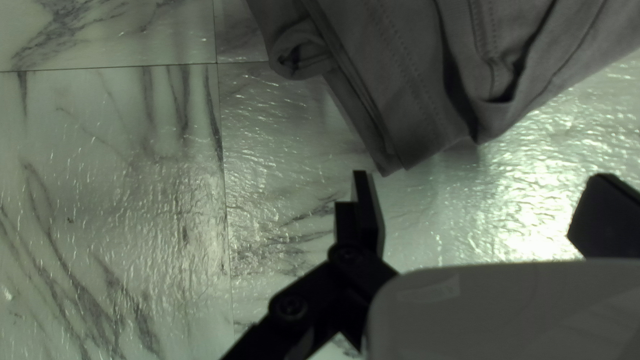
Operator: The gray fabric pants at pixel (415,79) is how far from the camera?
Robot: 6.9 inches
